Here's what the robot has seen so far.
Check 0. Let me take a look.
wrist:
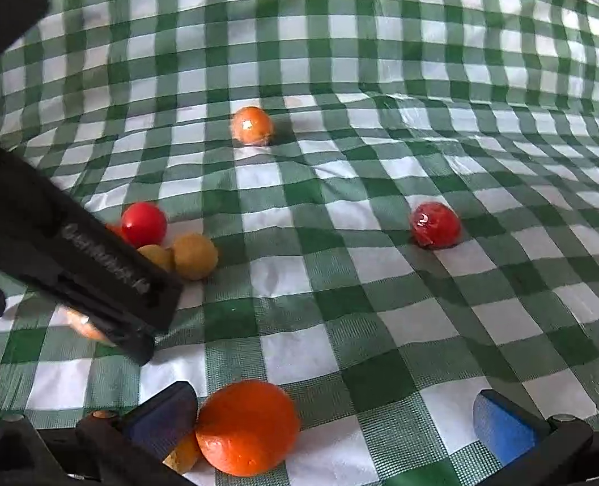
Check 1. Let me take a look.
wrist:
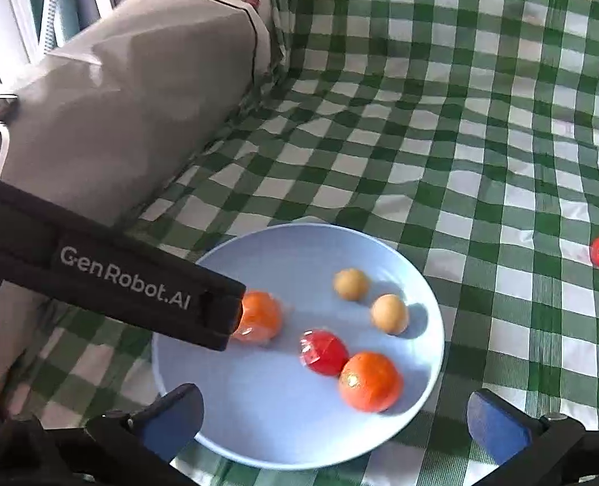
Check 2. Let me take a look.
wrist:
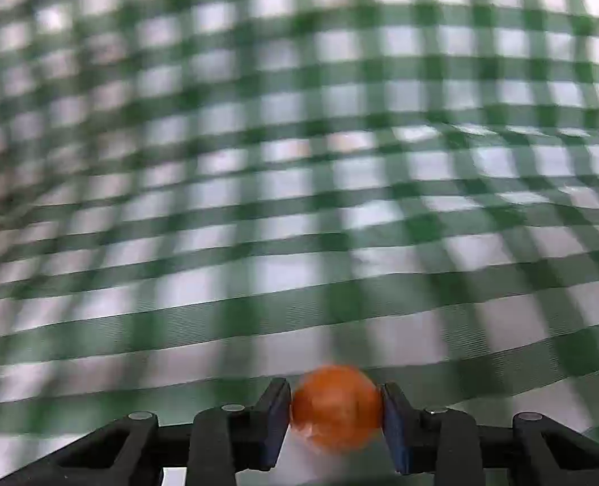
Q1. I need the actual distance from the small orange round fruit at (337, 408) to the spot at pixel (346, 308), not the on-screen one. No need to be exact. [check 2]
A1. Approx. 9 centimetres

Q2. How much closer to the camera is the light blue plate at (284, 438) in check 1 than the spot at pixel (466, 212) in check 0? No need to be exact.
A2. 5 centimetres

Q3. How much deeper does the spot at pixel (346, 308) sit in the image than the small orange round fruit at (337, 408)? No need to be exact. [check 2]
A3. Approx. 9 centimetres

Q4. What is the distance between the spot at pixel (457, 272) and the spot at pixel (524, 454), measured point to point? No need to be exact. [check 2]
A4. Approx. 16 centimetres

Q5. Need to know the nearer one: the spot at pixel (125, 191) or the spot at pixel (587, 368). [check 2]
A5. The spot at pixel (587, 368)

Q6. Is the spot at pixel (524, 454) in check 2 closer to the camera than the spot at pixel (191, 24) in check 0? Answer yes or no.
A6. Yes

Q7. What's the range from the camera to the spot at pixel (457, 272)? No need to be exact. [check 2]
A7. Approx. 22 centimetres

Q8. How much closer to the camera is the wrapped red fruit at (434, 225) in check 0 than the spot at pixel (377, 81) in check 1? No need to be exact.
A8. 31 centimetres

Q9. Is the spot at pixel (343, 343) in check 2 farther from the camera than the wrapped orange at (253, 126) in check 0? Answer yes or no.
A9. No

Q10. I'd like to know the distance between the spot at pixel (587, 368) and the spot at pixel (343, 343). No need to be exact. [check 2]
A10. Approx. 12 centimetres

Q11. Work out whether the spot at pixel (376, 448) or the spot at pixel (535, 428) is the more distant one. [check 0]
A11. The spot at pixel (376, 448)

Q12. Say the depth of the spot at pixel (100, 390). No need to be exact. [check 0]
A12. Approx. 17 centimetres

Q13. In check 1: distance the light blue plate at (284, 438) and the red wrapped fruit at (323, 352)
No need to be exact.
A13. Approx. 6 centimetres

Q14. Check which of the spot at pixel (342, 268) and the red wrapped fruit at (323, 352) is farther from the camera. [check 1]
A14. The spot at pixel (342, 268)

